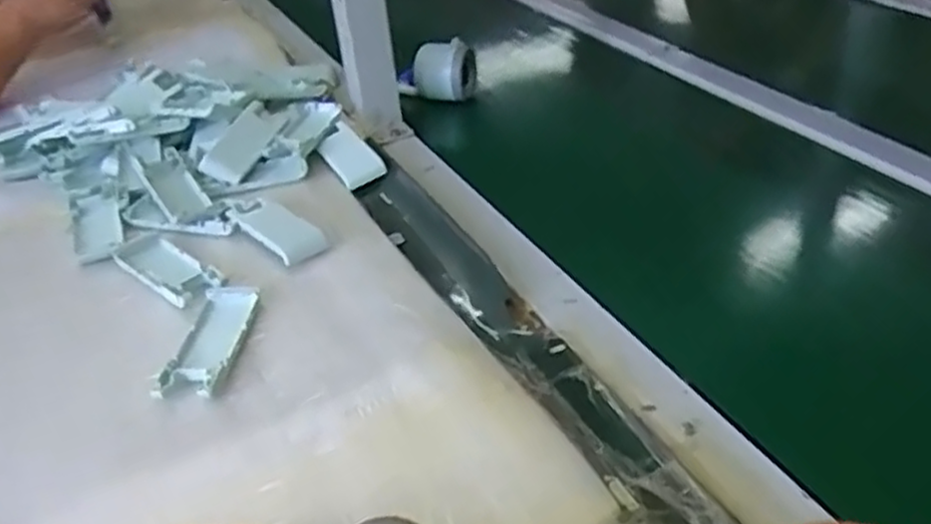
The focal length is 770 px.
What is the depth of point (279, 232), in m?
0.607
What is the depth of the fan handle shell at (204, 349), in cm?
50.9
